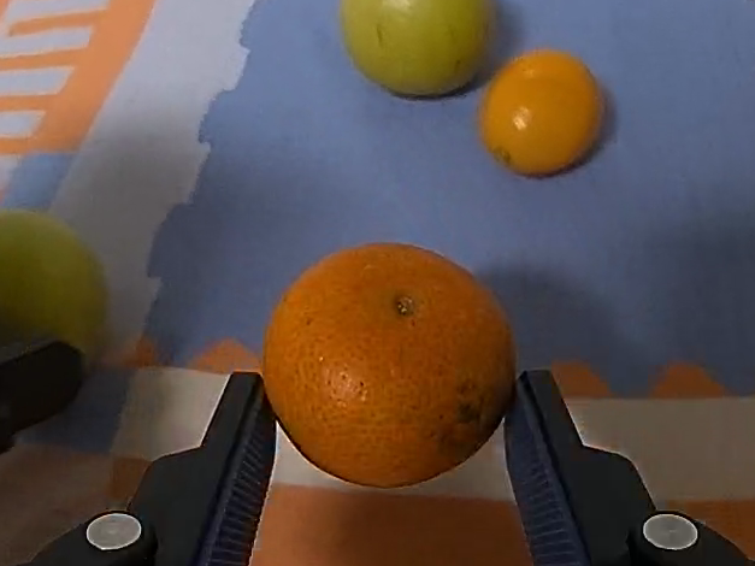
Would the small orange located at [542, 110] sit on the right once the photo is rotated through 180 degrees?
No

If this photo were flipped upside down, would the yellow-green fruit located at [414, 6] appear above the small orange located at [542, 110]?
No

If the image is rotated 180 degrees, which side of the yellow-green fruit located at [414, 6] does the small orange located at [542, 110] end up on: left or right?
Left

